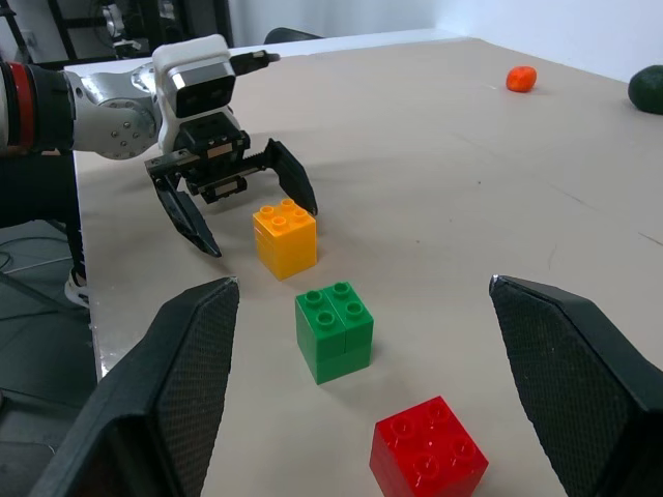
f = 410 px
Q: How do the spot at pixel (429,463) and the spot at pixel (574,298) compare, which is closer to the camera?
A: The spot at pixel (574,298).
Q: How do the spot at pixel (200,162) and the spot at pixel (382,40) compare, which is closer to the camera?
A: The spot at pixel (200,162).
Q: Quick one: depth of the spot at pixel (102,286)?
A: 26.2 cm.
Q: How far from the camera would you say the spot at pixel (162,96) is?
A: 26.7 cm.
Q: The spot at pixel (382,40) from the spot at pixel (429,463), distance?
A: 87.9 cm.
Q: quick q: the spot at pixel (227,157) under 50 cm from the cam? (yes/no)
A: Yes.
